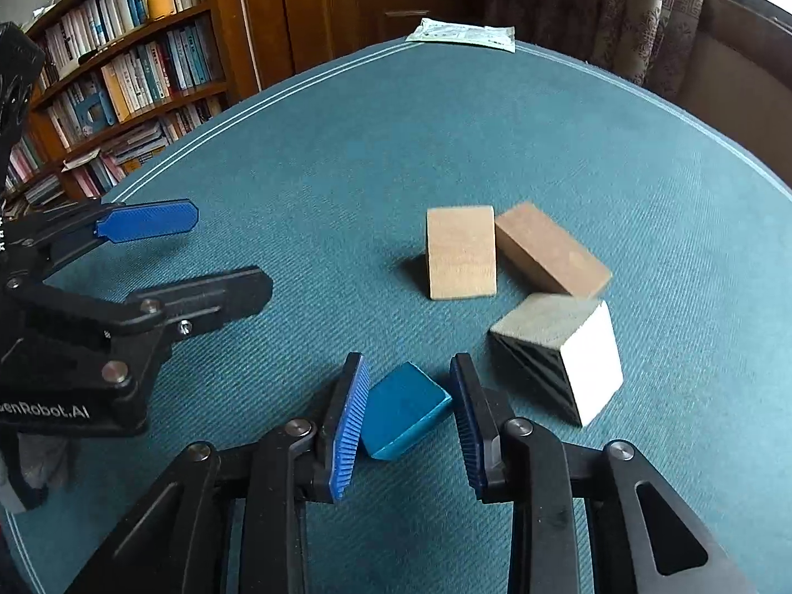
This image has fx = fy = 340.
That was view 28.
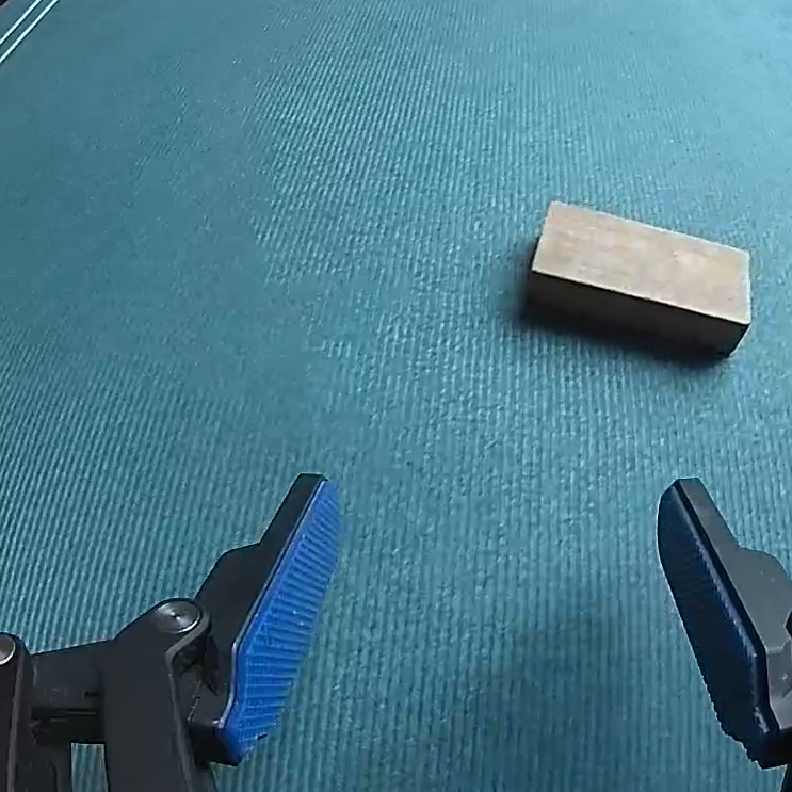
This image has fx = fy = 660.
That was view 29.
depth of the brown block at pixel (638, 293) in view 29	6.5 inches.
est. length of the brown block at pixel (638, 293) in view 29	2.4 inches.
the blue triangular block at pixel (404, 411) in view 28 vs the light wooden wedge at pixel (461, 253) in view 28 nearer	The blue triangular block.
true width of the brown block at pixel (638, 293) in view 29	1.2 inches.
